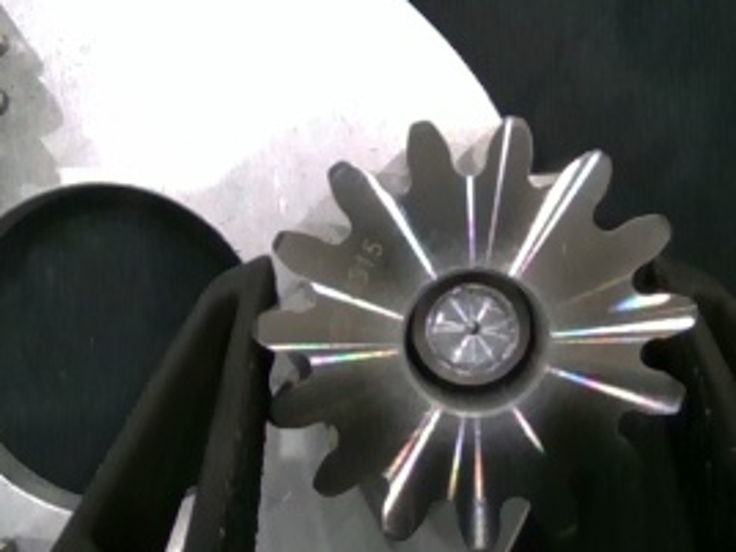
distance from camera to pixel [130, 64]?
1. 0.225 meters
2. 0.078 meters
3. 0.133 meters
3
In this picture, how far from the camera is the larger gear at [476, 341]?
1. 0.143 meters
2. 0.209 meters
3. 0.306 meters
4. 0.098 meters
4
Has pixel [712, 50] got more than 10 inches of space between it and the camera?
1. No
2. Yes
1
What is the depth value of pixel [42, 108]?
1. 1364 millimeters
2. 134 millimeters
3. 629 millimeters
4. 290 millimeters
2
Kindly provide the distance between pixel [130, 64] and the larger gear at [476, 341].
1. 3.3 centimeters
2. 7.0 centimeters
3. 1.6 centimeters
2
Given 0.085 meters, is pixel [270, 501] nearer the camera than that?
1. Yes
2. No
2
